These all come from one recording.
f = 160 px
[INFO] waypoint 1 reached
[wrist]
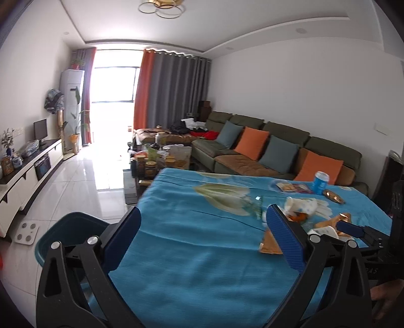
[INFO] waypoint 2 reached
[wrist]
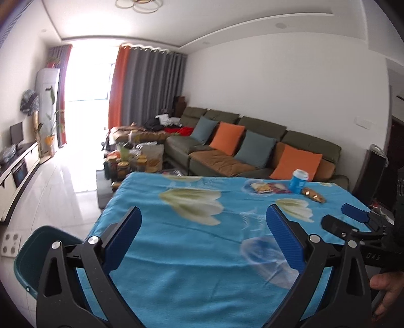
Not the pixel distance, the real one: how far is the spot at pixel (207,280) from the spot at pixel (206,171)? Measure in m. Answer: 1.46
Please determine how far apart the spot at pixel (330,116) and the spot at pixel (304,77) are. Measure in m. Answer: 0.58
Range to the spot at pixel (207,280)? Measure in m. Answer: 0.17
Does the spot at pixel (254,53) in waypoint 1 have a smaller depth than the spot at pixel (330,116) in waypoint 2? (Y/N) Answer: N
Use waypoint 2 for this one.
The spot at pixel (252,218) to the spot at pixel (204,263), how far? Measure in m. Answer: 0.17
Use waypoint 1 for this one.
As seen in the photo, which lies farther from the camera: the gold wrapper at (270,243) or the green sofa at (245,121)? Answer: green sofa
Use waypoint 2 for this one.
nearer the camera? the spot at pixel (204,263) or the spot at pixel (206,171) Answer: spot at pixel (204,263)
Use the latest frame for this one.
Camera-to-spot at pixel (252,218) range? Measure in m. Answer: 0.33
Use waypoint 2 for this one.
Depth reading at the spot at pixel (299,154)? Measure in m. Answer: 1.28
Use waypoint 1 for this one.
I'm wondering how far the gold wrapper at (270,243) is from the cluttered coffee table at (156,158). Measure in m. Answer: 1.05
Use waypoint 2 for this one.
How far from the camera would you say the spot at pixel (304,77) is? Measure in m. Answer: 1.41
